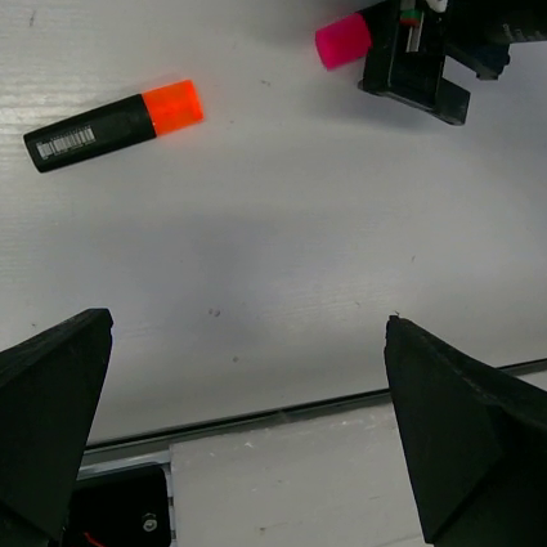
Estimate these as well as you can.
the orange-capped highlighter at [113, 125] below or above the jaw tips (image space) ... above
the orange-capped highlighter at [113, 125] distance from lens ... 30 centimeters
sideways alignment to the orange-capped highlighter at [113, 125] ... left by 8 centimeters
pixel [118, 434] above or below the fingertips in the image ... below
